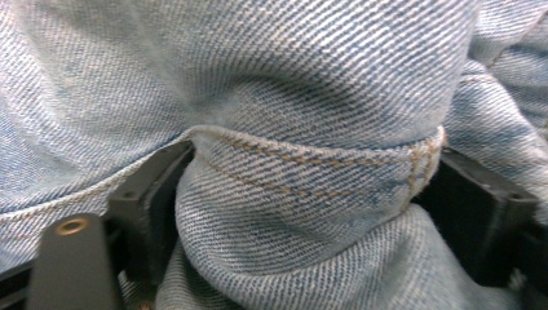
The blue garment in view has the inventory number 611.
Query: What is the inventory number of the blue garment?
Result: Number 611
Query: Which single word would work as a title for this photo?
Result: Denim
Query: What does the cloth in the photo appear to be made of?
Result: It appears to be made of denim.
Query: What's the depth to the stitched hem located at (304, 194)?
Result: about 6.0 centimetres
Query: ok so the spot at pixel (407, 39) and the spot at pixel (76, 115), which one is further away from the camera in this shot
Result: the spot at pixel (76, 115)
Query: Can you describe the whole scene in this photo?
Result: A close-up shows faded light-blue fabric bunched up and filling nearly the whole view, with stitched seams running across it. Dark gripper fingers reach in from the left and right, with a fold of the fabric between them.
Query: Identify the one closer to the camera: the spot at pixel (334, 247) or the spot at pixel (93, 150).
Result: the spot at pixel (334, 247)
